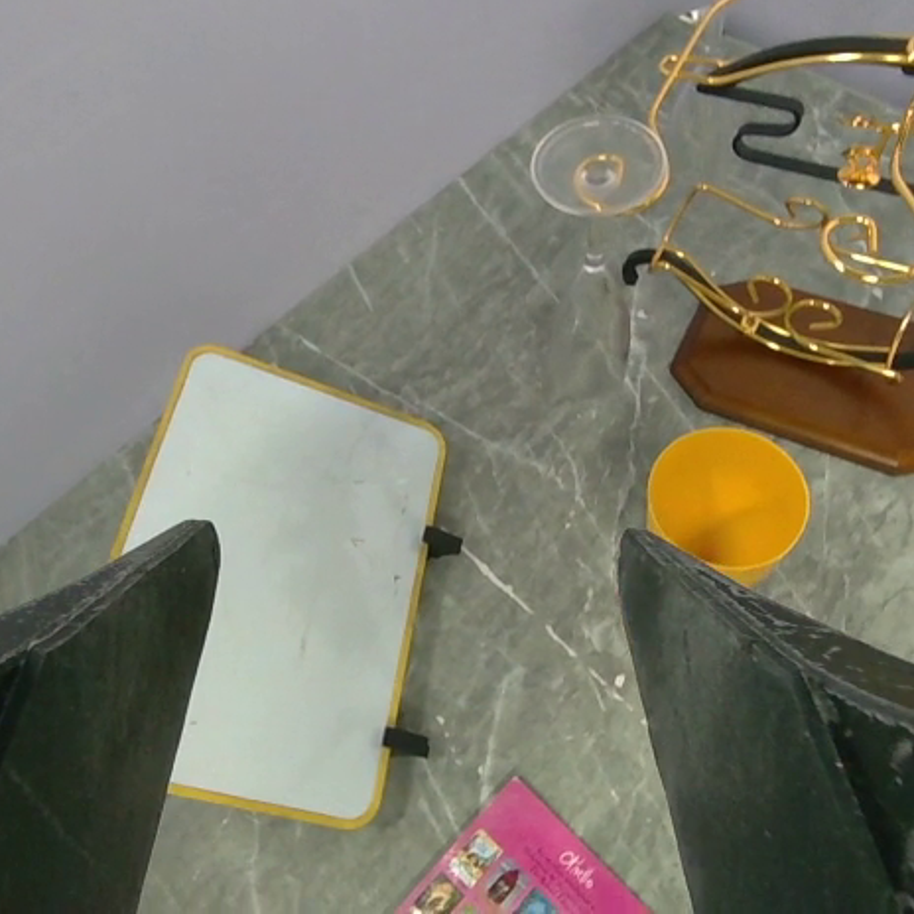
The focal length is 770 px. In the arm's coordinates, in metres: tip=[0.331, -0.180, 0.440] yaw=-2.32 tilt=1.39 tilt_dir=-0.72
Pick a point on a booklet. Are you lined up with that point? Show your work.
Booklet: at (519, 863)
Going straight down, the gripper lands at: (540, 784)
Error right in the picture ≈ -0.016 m
Error up in the picture ≈ -0.048 m
Picture right, in the arm's axes = (cos(yaw), sin(yaw)) = (cos(-2.32), sin(-2.32)) = (-0.681, -0.732)
Picture up, in the arm's axes = (-sin(yaw), cos(yaw)) = (0.732, -0.681)
Move = error right × picture right + error up × picture up = -0.016 × (-0.681, -0.732) + (-0.048) × (0.732, -0.681) = (-0.024, 0.044) m
Target = tip + move = (0.331, -0.180) + (-0.024, 0.044) = (0.307, -0.136) m
Length of the move = √((-0.024)² + 0.044²) = 0.050 m
Lined up (within 0.02 m)? 0.050 ≥ 0.02, so no
